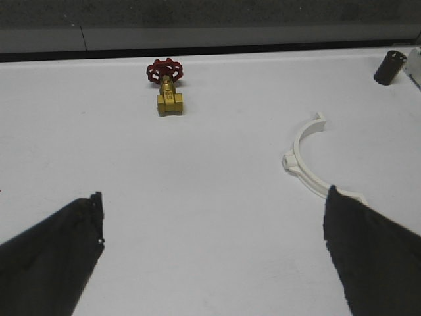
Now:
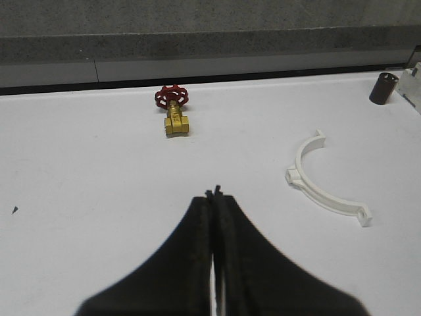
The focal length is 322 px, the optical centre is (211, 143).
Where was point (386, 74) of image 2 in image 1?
[394, 53]
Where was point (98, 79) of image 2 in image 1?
[86, 48]
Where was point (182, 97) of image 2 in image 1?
[176, 71]
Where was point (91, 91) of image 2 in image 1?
[78, 61]
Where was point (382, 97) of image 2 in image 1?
[387, 77]
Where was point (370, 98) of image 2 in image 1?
[374, 77]
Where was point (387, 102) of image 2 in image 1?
[392, 82]
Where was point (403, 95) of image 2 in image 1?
[409, 75]
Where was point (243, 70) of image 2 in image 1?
[242, 42]
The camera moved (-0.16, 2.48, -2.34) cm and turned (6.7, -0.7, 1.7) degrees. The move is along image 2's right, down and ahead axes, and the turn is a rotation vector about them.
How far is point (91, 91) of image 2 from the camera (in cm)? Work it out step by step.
Same point in image 1: (78, 61)
Lens distortion: small
Corrected for the turn = (78, 61) rotated by (-6.7, 0.7, -1.7) degrees = (84, 104)
Disparity in y = 104 − 91 = 13 px
Pixels from centre = 104 − 143 = -39 px
Depth = (focal length × move down − pixels from centre × move ahead) / disparity = (322 × 2.48 − (-39) × (-2.34)) / 13 = (798.56 − 91.26) / 13 = 707.3 / 13 = 54.4 cm
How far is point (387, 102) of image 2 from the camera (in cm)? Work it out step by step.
Same point in image 1: (392, 82)
Lens distortion: small
Corrected for the turn = (392, 82) rotated by (-6.7, 0.7, -1.7) degrees = (393, 115)
Disparity in y = 115 − 102 = 13 px
Pixels from centre = 115 − 143 = -28 px
Depth = (focal length × move down − pixels from centre × move ahead) / disparity = (322 × 2.48 − (-28) × (-2.34)) / 13 = (798.56 − 65.52) / 13 = 733.04 / 13 = 56.4 cm
